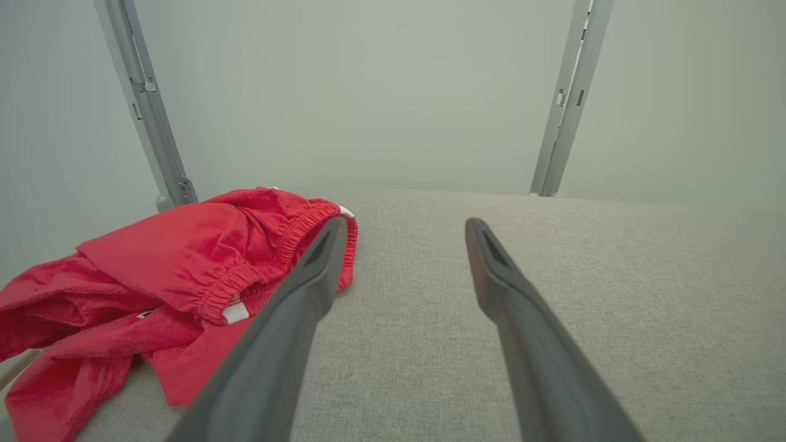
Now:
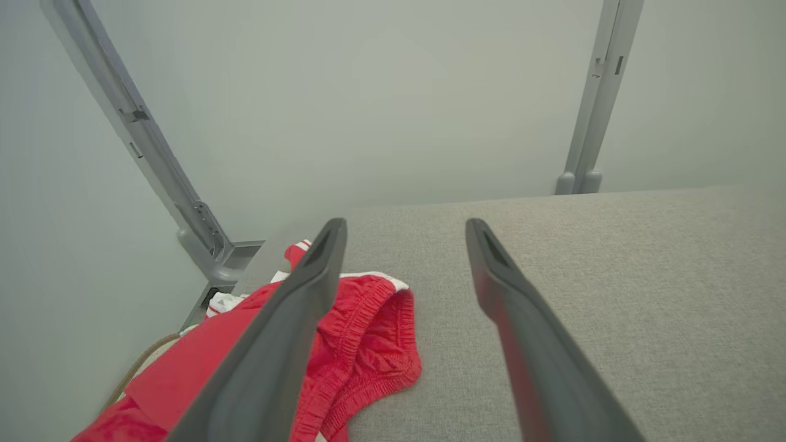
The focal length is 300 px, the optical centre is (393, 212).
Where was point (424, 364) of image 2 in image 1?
[357, 284]
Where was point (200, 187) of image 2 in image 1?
[189, 164]
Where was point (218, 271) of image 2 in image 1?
hidden
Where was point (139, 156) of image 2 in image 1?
[138, 117]
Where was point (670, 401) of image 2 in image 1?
[573, 328]
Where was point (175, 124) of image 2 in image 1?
[178, 99]
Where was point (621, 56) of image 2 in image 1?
[582, 90]
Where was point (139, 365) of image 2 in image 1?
hidden
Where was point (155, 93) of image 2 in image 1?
[165, 68]
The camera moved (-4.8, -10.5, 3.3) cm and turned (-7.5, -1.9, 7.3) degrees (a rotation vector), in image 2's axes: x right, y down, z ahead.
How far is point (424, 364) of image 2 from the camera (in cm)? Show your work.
Match in image 1: (357, 284)
Lens distortion: small
Without the rotation = (357, 284) rotated by (7.5, 1.9, -7.3) degrees = (374, 247)
Disparity in y = 247 - 364 = -117 px
Pixels from centre = 247 - 212 = 35 px
Depth = (focal length · move down - pixels from centre · move ahead) / disparity = (300 · (-10.5) - 35 · 3.3) / (-117) = (-3150 - 115.5) / (-117) = -3265.5 / (-117) = 27.9 cm
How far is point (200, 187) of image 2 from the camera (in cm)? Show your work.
Match in image 1: (189, 164)
Lens distortion: small
Without the rotation = (189, 164) rotated by (7.5, 1.9, -7.3) degrees = (192, 150)
Disparity in y = 150 - 187 = -37 px
Pixels from centre = 150 - 212 = -62 px
Depth = (focal length · move down - pixels from centre · move ahead) / disparity = (300 · (-10.5) - (-62) · 3.3) / (-37) = (-3150 - (-204.6)) / (-37) = -2945.4 / (-37) = 79.6 cm
